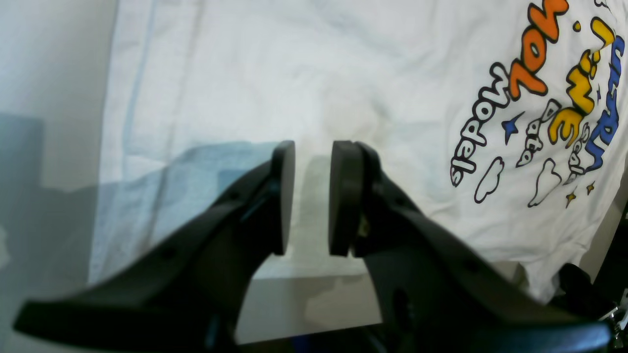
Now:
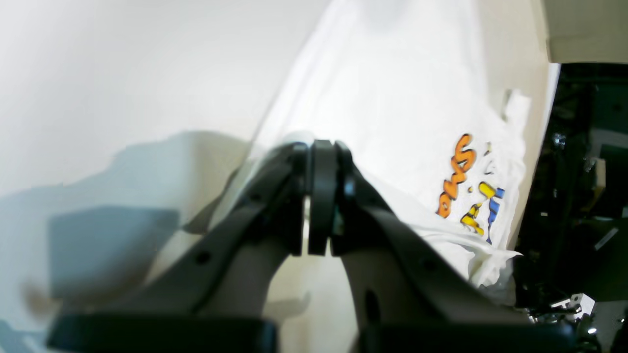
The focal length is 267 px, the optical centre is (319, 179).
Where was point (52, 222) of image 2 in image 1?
out of view
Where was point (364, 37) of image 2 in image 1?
out of view
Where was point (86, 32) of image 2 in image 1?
out of view
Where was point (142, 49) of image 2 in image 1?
out of view
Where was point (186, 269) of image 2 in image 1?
on the gripper
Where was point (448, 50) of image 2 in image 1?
out of view
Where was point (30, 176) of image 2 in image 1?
out of view
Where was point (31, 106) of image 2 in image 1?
out of view
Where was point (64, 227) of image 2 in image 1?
out of view
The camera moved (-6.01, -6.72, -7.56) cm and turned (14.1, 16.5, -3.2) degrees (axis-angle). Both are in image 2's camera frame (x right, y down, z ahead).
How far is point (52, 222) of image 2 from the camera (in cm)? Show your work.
In image 1: out of view, so can't triangulate
Depth by eye ~ 10.9 cm
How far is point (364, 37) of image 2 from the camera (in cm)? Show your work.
In image 1: out of view, so can't triangulate
Depth by eye ~ 21.4 cm
